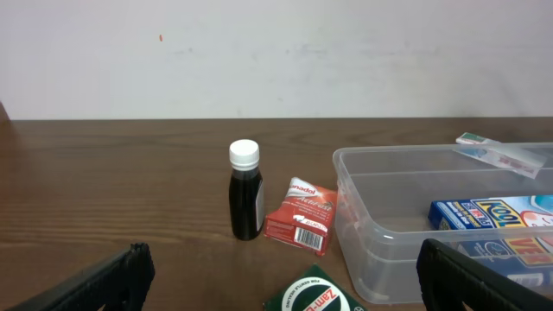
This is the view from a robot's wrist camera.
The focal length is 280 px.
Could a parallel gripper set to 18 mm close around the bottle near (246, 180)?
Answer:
Nope
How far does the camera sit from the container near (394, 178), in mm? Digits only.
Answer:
318
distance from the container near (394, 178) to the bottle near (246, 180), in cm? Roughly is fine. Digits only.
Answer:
17
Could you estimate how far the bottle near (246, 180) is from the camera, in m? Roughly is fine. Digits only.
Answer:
0.28
